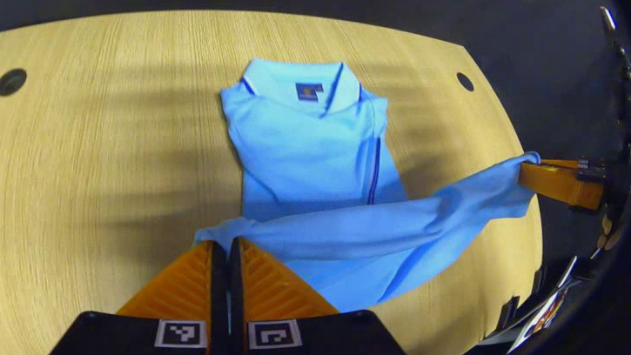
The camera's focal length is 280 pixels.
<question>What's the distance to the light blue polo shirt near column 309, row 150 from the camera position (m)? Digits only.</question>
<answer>0.321</answer>
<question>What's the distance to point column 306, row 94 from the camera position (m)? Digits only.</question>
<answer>0.355</answer>
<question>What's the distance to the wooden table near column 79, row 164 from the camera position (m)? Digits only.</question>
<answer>0.219</answer>
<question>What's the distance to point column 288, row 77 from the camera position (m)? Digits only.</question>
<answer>0.356</answer>
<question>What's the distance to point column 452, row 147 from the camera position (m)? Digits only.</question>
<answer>0.431</answer>
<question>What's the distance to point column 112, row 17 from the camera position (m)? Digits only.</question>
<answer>0.295</answer>
